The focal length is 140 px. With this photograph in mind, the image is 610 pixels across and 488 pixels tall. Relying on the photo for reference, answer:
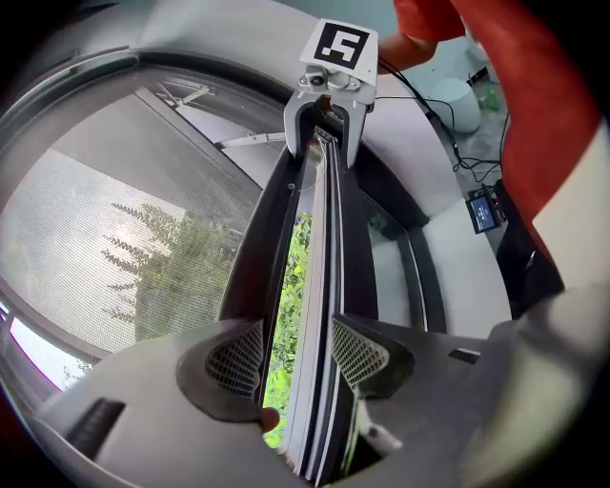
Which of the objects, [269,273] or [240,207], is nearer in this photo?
[269,273]

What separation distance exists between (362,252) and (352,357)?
6.15 inches

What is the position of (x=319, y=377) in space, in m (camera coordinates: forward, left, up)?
(0.112, -0.016, -0.133)

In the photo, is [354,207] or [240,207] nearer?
[354,207]

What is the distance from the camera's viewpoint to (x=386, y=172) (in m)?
0.49

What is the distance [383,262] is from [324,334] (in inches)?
30.12

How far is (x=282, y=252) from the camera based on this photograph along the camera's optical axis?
0.378 ft

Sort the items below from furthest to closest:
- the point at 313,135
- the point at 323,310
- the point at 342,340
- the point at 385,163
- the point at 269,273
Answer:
the point at 385,163 > the point at 313,135 > the point at 323,310 > the point at 269,273 > the point at 342,340

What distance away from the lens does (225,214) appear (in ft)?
1.50

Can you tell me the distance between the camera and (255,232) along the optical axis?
0.11 meters

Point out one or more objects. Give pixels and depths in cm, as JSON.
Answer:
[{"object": "bar", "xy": [272, 247], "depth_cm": 11.3}]

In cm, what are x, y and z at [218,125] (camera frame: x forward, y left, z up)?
(36.3, 28.4, 40.0)

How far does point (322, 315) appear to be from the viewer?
148mm

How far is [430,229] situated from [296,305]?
762 mm

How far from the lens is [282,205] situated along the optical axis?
12.9 centimetres

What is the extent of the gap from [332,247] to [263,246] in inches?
4.21

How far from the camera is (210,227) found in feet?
1.33

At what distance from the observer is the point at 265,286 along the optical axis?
103 millimetres
